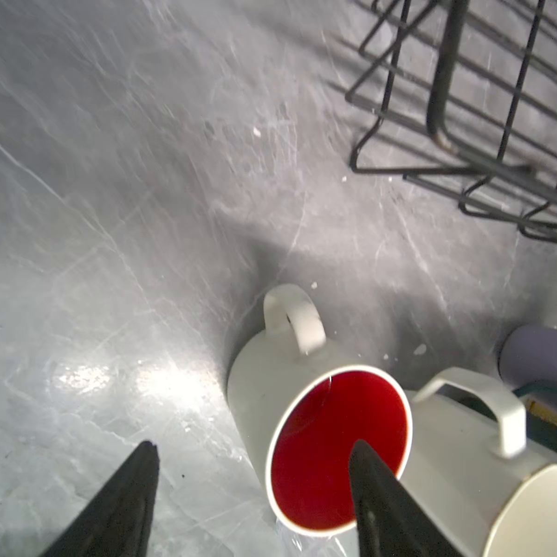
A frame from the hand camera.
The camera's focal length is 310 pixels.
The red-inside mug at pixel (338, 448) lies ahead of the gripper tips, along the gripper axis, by 6.5 cm.
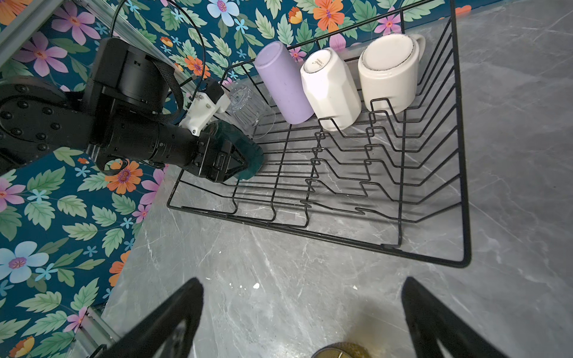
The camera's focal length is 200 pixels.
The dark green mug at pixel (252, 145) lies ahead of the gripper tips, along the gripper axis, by 32.9 cm.
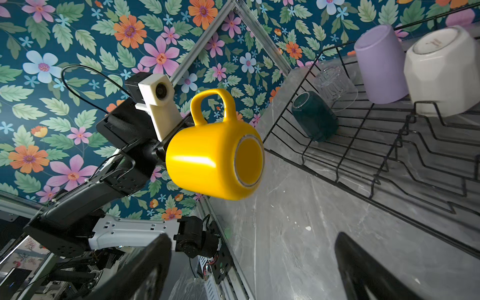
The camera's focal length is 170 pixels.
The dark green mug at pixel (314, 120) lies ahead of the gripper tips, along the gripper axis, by 31.9 cm.
